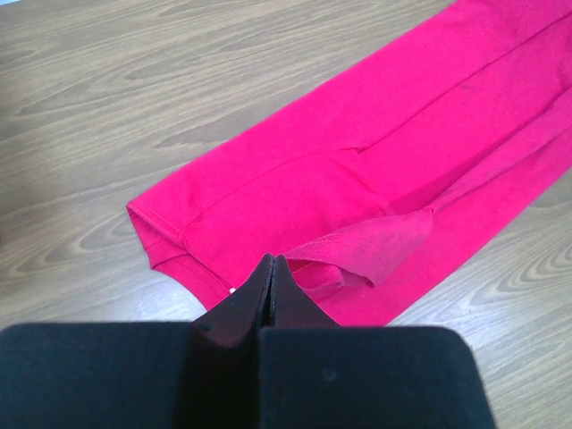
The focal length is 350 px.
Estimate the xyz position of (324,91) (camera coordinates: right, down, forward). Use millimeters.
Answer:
(43, -148, 408)

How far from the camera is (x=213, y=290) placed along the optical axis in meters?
0.351

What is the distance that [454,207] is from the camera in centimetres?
38.8

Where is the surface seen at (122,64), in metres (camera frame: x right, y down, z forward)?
(-0.192, -0.178, 0.401)

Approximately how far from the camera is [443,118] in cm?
41.1

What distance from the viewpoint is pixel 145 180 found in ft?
1.226

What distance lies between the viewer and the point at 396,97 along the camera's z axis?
16.17 inches

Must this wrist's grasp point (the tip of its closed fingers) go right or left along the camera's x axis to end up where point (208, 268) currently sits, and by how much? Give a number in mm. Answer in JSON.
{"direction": "left", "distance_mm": 74}

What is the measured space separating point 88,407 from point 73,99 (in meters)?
0.448

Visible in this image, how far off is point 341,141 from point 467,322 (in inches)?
9.25

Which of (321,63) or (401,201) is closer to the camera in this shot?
(401,201)

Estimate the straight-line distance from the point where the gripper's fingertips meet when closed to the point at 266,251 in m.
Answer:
0.213

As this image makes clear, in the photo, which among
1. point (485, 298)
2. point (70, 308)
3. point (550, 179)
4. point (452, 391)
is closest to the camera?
point (452, 391)

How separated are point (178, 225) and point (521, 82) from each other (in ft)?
1.454

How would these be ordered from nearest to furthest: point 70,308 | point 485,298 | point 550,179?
point 70,308 → point 485,298 → point 550,179

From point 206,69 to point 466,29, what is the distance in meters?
0.329

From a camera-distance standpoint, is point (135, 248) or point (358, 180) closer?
point (135, 248)

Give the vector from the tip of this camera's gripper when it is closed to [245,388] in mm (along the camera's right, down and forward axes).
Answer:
(0, 8, -94)

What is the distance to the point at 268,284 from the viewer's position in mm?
111

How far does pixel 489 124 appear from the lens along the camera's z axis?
41.3cm

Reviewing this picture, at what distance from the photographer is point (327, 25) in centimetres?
43.2

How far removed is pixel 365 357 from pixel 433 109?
438 millimetres

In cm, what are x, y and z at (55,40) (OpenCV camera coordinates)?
(-27.1, -20.7, 40.3)

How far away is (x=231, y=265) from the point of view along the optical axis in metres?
0.355

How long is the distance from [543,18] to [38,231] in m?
0.638

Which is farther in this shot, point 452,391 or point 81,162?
point 81,162

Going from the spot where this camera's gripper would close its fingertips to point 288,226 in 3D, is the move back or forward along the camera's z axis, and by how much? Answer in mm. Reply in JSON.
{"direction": "forward", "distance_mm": 218}
